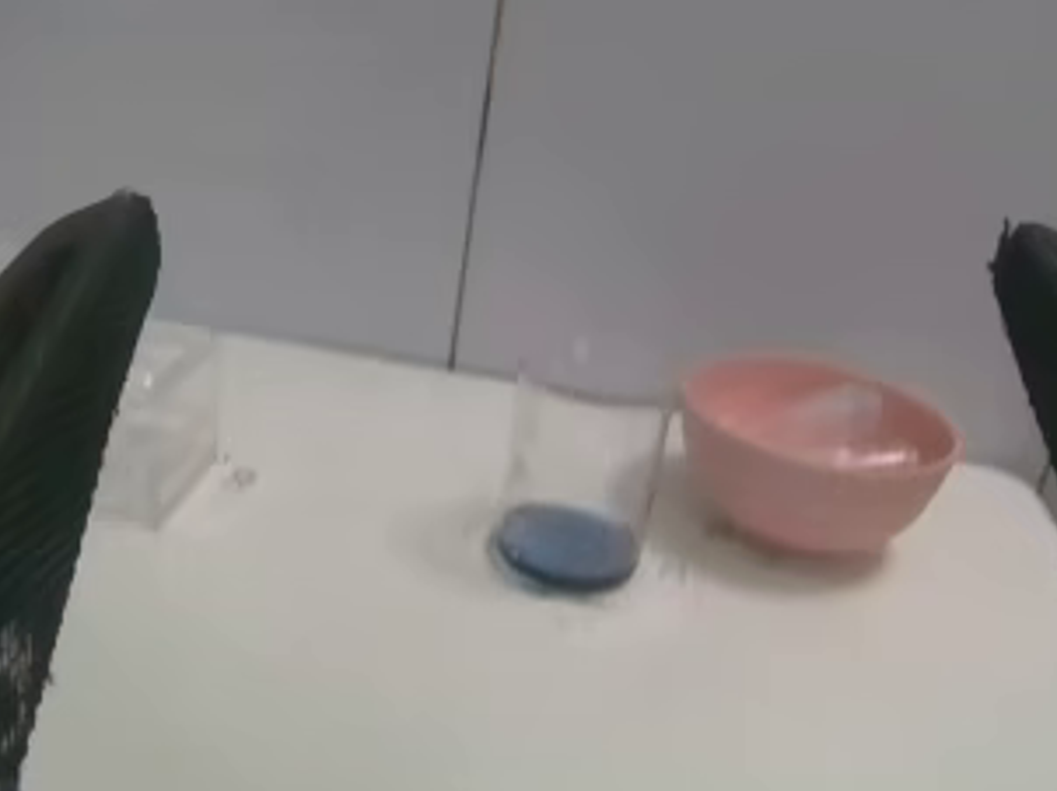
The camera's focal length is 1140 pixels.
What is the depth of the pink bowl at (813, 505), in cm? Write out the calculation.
Physical size ≈ 12.7 cm
Opposite edges: (684, 415), (930, 497)
Size in pixels = √((930 - 684)² + (497 - 415)²) = 259 px
Distance from the camera = focal length × physical size / size in pixels = 1140 × 12.7 / 259 = 55.9 cm
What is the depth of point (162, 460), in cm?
57.8
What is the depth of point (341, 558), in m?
0.557
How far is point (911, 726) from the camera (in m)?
0.487
